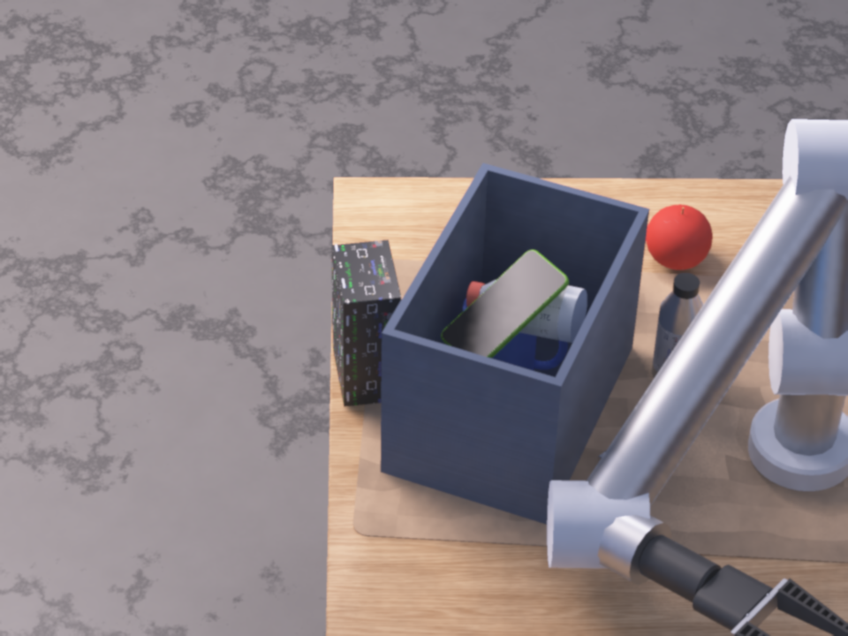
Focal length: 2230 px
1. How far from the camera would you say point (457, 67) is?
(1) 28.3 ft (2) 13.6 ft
2
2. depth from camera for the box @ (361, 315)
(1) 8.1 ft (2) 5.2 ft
1
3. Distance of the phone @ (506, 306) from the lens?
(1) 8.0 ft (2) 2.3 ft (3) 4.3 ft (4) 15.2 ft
1
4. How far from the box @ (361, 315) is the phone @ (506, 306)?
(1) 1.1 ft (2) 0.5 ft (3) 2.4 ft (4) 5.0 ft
2
